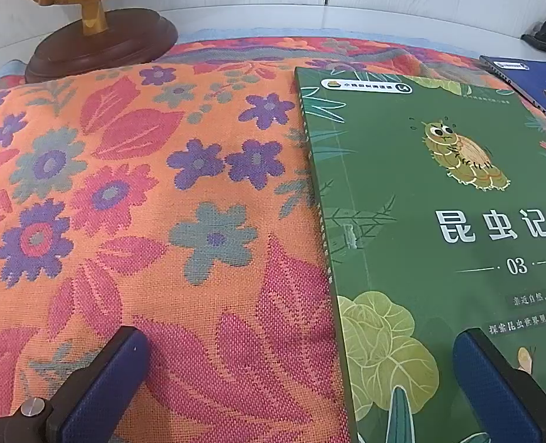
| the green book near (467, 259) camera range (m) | 0.129 |
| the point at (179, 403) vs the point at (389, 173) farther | point at (389, 173) |
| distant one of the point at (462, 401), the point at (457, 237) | point at (457, 237) |
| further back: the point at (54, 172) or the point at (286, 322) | point at (54, 172) |
